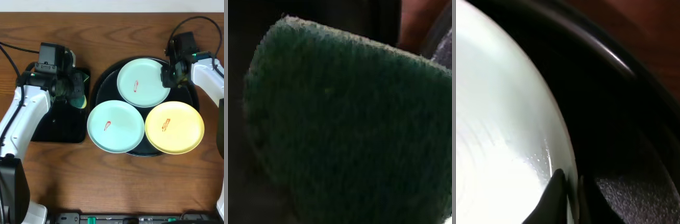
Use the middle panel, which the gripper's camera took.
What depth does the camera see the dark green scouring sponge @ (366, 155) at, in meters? The camera is 0.076 meters from the dark green scouring sponge @ (366, 155).
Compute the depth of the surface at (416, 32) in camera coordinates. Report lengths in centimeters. 20.7 centimeters from the camera.
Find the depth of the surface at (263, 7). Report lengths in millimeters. The surface at (263, 7) sits about 191 millimeters away.
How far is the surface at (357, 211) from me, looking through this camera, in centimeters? It's about 7.6 centimeters away.
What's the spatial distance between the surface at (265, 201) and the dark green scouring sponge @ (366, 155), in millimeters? The distance is about 134 millimeters.
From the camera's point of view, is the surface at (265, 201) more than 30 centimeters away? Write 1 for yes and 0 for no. 0
